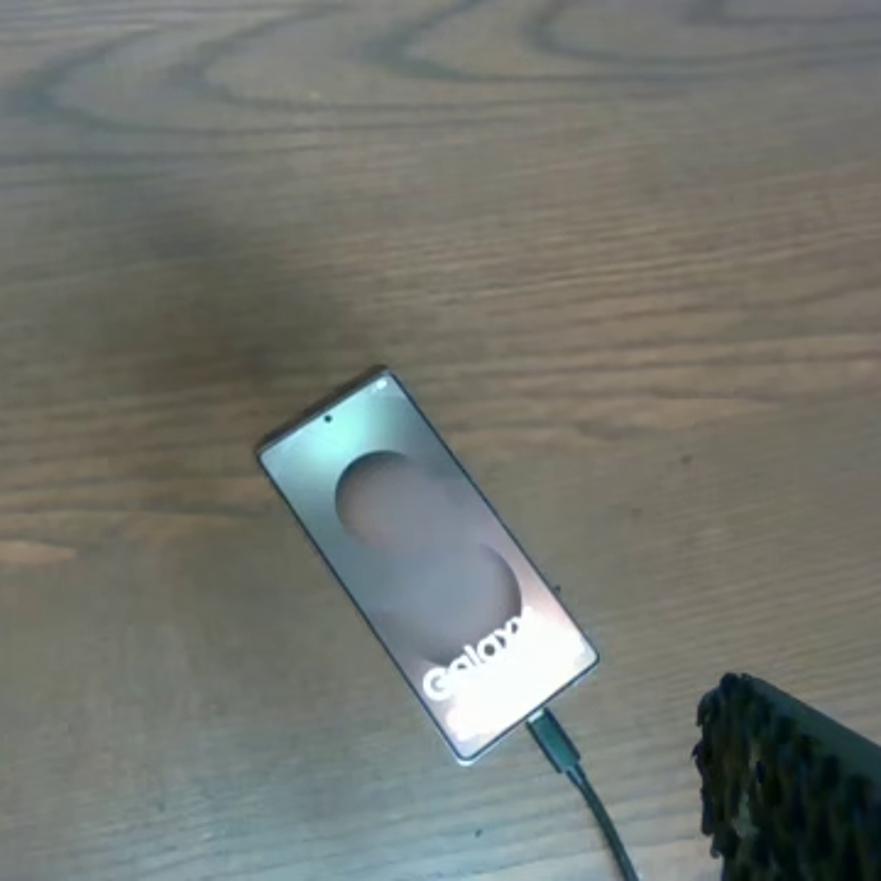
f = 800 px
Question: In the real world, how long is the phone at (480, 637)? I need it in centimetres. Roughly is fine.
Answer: 16 centimetres

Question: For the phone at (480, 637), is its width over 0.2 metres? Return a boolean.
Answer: false

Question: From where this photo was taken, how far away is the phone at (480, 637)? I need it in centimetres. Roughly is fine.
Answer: 34 centimetres

